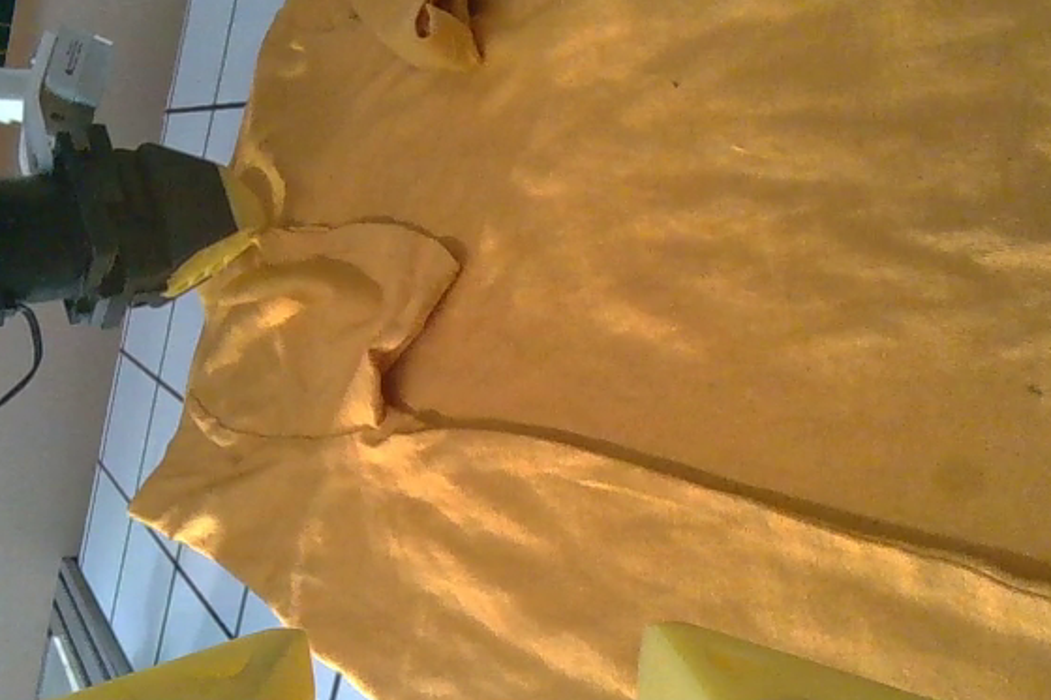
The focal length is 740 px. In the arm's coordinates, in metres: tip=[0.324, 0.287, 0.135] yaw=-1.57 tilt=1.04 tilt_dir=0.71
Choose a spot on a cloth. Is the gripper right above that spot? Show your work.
Cloth: pixel (640, 312)
Going straight down, the gripper lands at: (860, 619)
Error right in the image ≈ -0.050 m
Error up in the image ≈ 0.088 m
Image right, in the arm's axes = (cos(yaw), sin(yaw)) = (cos(-1.57), sin(-1.57)) = (0.001, -1.000)
Image up, in the arm's axes = (-sin(yaw), cos(yaw)) = (1.000, 0.001)
Move = error right × image right + error up × image up = -0.050 × (0.001, -1.000) + 0.088 × (1.000, 0.001) = (0.088, 0.050) m
New position = tip + move = (0.324, 0.287) + (0.088, 0.050) = (0.412, 0.337) m
Distance to move = √(0.088² + 0.050²) = 0.101 m
Lined up (within 0.02 m)? 0.101 ≥ 0.02, so no
